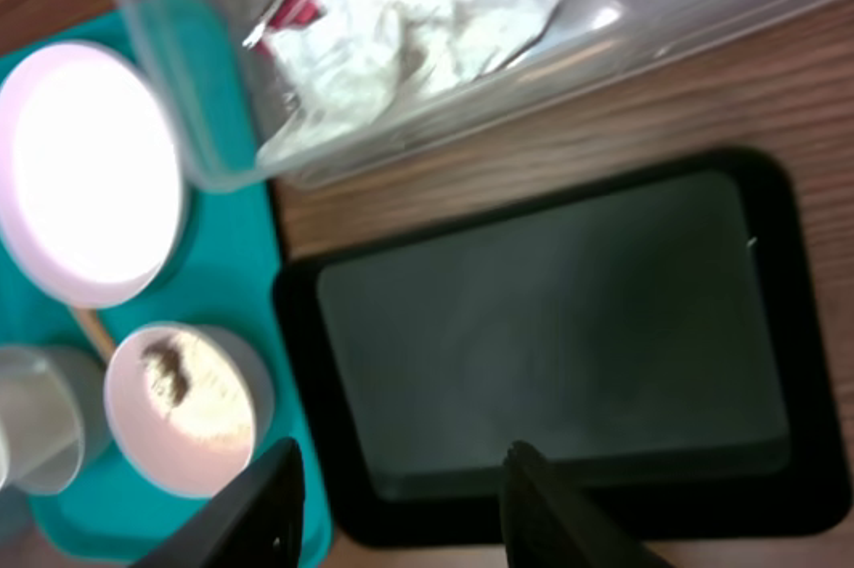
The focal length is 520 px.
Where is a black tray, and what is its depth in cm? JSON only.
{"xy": [716, 345], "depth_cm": 27.4}
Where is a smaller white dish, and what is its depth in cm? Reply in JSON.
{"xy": [188, 466], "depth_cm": 36.4}
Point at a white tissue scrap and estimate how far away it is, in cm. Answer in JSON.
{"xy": [398, 45], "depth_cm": 25.5}
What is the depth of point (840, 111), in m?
0.242
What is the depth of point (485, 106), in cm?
28.8
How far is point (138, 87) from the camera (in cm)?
34.4
